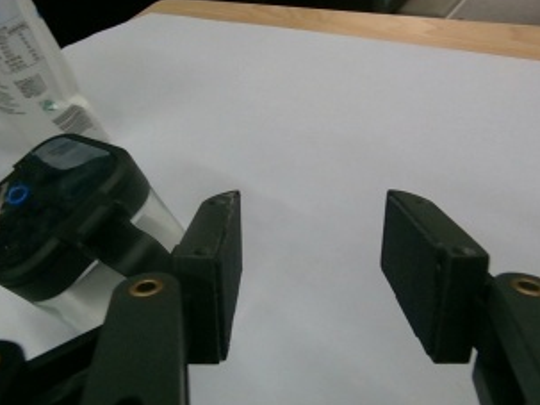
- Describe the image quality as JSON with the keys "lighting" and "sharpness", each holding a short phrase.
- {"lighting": "soft and fairly even", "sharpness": "slightly soft, with small print hard to read"}
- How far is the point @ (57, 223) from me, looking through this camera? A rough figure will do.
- The point @ (57, 223) sits about 149 millimeters away.
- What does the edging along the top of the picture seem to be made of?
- It seems to be made of light-coloured wood.
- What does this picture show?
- A black two-fingered gripper is open over a white surface, with a black-lidded clear container and a pale item with printed labels at the left.
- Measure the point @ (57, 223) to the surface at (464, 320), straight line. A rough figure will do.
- Around 141 millimeters, point to point.
